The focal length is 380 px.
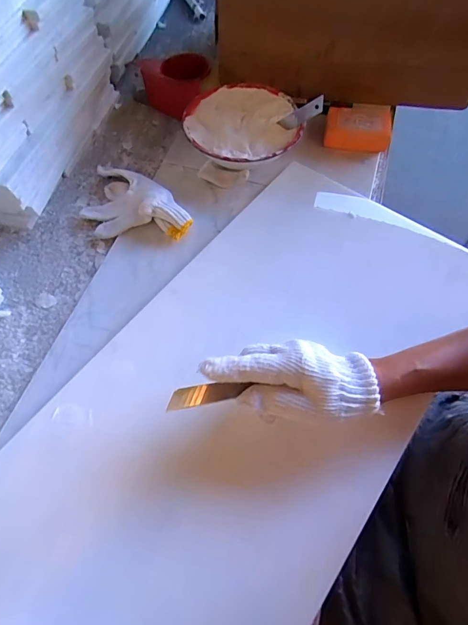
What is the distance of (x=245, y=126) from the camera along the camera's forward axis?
530mm

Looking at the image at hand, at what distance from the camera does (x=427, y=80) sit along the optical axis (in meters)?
0.576

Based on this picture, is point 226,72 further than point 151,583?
Yes

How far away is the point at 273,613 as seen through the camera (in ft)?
0.990

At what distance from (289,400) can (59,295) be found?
12.39 inches

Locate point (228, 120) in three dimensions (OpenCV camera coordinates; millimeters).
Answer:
(-8, -272, 534)

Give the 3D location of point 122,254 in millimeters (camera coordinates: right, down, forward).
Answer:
(-141, -74, 480)

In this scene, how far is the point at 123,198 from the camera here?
51.4cm

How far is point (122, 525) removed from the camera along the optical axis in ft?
1.078

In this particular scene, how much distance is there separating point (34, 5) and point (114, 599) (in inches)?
25.30

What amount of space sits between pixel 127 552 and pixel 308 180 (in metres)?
0.480

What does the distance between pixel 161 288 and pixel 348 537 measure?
317 mm

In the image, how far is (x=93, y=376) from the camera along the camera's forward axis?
0.393m

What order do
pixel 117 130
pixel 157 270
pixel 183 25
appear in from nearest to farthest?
pixel 157 270, pixel 117 130, pixel 183 25

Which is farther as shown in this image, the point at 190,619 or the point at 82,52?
the point at 82,52

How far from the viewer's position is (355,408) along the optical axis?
0.323 m

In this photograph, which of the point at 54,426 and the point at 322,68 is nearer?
the point at 54,426

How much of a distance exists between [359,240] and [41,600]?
0.502 meters

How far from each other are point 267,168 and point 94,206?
0.823 feet

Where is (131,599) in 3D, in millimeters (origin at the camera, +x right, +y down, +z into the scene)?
(-81, 225, 297)

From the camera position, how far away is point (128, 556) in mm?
316

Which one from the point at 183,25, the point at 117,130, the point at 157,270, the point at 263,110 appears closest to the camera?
the point at 157,270

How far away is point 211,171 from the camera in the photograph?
0.535 metres
